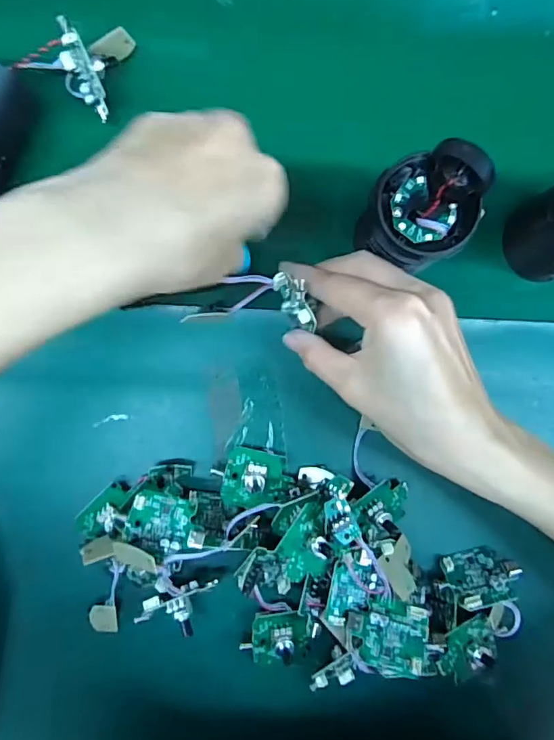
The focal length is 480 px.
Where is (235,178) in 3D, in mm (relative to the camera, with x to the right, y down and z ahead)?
(-16, -75, 191)

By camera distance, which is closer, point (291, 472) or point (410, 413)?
point (410, 413)

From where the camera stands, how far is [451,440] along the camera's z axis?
21.8 centimetres

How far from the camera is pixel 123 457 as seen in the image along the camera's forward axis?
36.8 cm

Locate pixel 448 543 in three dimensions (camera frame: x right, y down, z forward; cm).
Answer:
(11.4, 11.5, 31.7)

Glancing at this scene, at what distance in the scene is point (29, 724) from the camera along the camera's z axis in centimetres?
29.4

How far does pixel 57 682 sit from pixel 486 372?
336 mm

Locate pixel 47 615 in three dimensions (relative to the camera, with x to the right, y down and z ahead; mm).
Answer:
(-146, 157, 301)

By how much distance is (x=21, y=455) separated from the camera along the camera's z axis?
323 mm

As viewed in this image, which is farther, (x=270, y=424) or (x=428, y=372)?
(x=270, y=424)

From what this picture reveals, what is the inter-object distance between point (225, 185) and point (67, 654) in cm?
29.5

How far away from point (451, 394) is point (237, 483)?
13.9 centimetres

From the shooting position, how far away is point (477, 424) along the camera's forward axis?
0.219m

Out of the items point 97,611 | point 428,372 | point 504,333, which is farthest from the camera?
point 504,333

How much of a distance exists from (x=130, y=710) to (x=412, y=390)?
0.266 metres

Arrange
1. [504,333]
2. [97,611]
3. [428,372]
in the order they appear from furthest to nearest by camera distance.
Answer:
[504,333] → [97,611] → [428,372]

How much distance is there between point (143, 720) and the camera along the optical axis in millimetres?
295

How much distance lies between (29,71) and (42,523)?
276 millimetres

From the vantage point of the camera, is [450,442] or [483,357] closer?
[450,442]

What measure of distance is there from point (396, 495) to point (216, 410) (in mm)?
125

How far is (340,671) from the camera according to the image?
30.3 cm

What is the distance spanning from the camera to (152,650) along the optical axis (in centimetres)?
29.5

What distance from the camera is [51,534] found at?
320 millimetres
